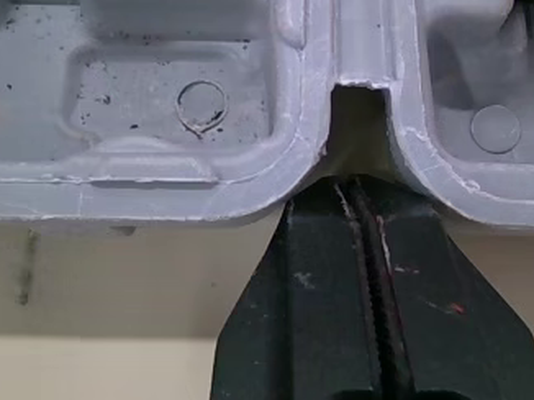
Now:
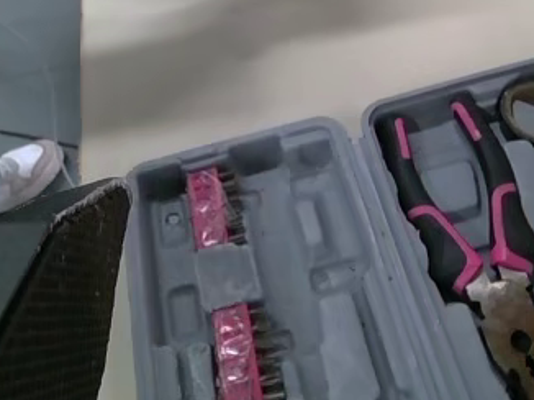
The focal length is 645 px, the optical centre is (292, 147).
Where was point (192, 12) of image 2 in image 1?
out of view
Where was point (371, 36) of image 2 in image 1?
out of view
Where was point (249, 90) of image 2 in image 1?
out of view
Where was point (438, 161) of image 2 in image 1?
out of view
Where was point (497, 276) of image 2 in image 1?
out of view
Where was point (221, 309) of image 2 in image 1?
out of view
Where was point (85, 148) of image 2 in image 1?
out of view
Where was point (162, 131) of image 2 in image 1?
out of view
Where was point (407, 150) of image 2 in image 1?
out of view
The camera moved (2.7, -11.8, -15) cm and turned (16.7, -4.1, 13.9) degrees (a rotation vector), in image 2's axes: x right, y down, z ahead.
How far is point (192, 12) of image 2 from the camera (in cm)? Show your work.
Match in image 1: out of view, so can't triangulate
Depth by eye ≈ 42.7 cm
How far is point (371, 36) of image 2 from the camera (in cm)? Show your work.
Match in image 1: out of view, so can't triangulate
Depth by eye ≈ 39.2 cm
